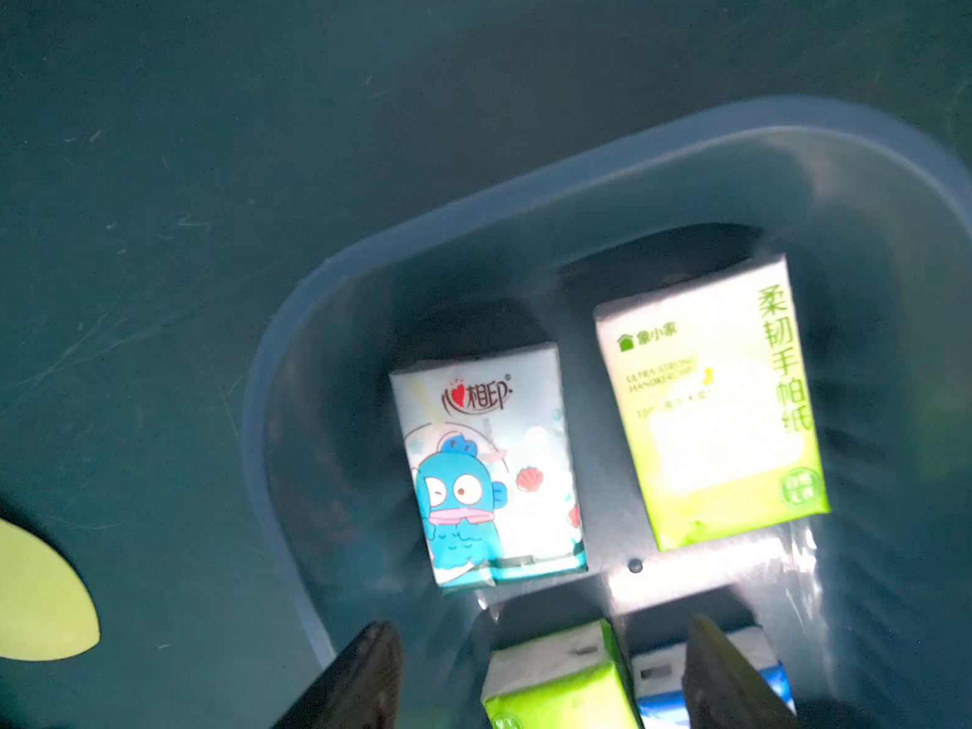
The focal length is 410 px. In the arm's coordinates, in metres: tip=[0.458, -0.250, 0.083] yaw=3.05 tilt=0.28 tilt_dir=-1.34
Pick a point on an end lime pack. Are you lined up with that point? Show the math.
End lime pack: pixel (700, 345)
Spot straight below the gripper: (554, 523)
Offset right in the image ≈ 0.042 m
Offset up in the image ≈ 0.055 m
Image right, in the arm's axes = (cos(yaw), sin(yaw)) = (cos(3.05), sin(3.05)) = (-0.996, 0.091)
Image up, in the arm's axes = (-sin(yaw), cos(yaw)) = (-0.091, -0.996)
Move = offset right × image right + offset up × image up = 0.042 × (-0.996, 0.091) + 0.055 × (-0.091, -0.996) = (-0.047, -0.051) m
New position = tip + move = (0.458, -0.250) + (-0.047, -0.051) = (0.411, -0.301) m
Distance to move = √((-0.047)² + (-0.051)²) = 0.069 m
Lined up (within 0.02 m)? 0.069 ≥ 0.02, so no
